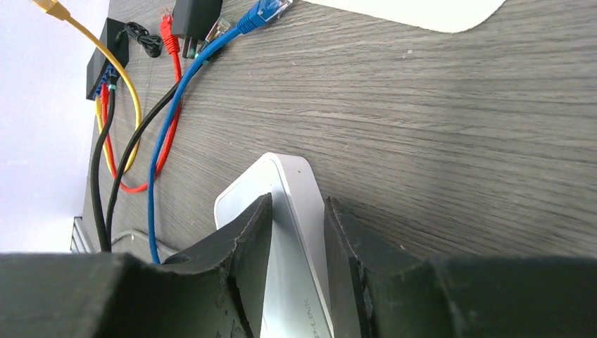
From the lens, the point at (212, 126) is about 24.9 cm away.
The point at (283, 224) sits 14.8 cm from the camera.
The estimated distance from the point at (504, 266) to the point at (107, 296) is 4.3 cm.
The point at (207, 201) lies at a distance from the point at (212, 126) of about 6.2 cm.
The depth of the point at (207, 201) exceeds that of the point at (107, 296) by 21.8 cm.
The camera is separated from the point at (73, 35) by 59.2 cm.
